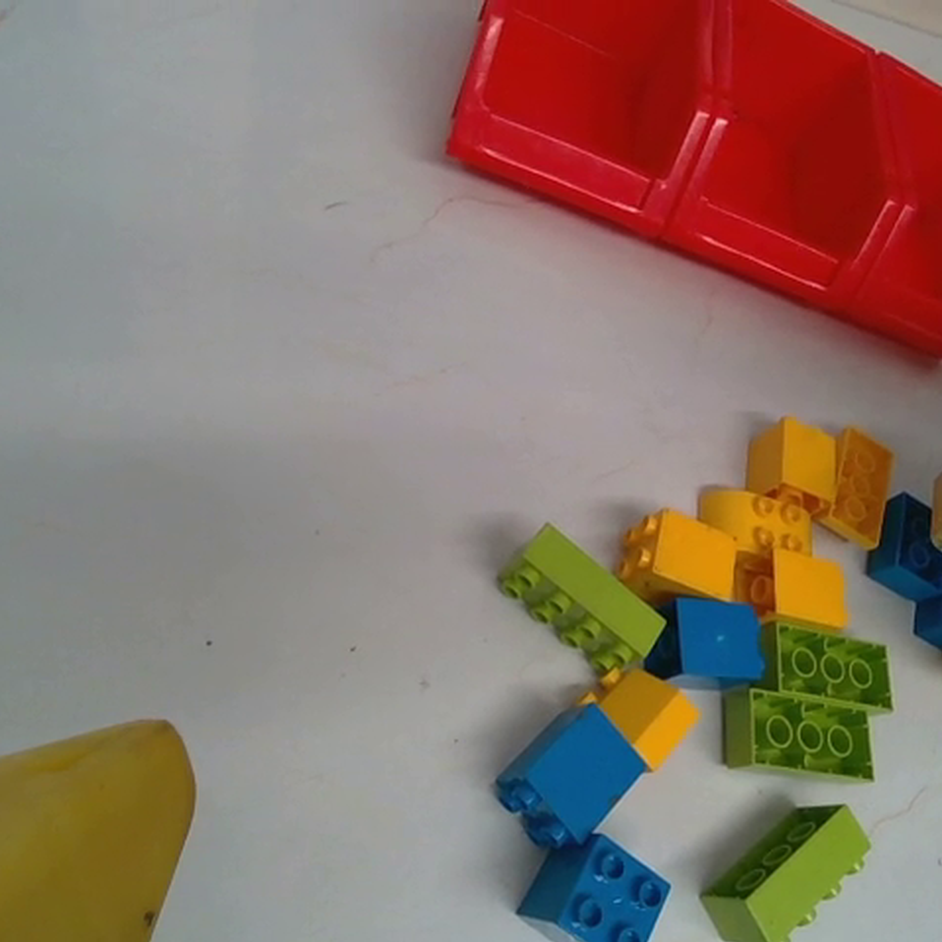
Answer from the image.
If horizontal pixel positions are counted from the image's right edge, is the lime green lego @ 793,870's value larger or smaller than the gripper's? smaller
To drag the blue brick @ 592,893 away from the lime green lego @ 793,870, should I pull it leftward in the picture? yes
